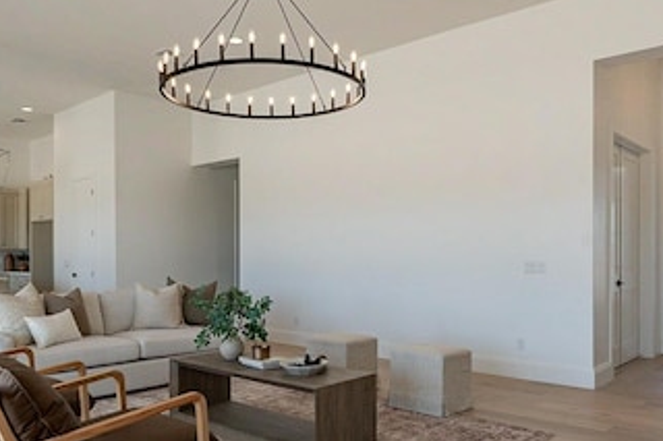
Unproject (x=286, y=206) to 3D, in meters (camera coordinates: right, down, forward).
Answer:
(-0.59, -0.17, 7.80)

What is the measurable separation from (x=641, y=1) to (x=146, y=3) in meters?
4.12

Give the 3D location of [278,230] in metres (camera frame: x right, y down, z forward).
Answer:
(-0.71, 0.16, 7.89)

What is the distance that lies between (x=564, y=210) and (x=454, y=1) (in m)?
2.09

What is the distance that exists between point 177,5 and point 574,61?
3.52m

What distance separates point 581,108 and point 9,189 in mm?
10326

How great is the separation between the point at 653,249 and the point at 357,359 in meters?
4.21

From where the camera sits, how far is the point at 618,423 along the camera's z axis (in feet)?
13.8

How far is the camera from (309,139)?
297 inches

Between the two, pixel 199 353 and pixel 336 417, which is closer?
pixel 336 417

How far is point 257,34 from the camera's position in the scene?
6.26m

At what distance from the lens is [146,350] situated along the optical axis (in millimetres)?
4972

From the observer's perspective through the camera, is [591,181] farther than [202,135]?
No

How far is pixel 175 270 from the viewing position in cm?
870

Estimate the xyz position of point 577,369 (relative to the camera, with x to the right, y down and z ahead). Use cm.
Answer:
(216, 133, 527)

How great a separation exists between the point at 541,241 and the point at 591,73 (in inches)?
58.9

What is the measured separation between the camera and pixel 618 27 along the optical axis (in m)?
5.12

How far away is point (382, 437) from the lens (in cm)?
382

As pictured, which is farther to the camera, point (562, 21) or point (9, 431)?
point (562, 21)

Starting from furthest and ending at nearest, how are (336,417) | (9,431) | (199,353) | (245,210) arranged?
(245,210) > (199,353) > (336,417) > (9,431)

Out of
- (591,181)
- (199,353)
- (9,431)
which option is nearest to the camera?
(9,431)

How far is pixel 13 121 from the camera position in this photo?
9836mm

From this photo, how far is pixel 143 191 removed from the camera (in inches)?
327
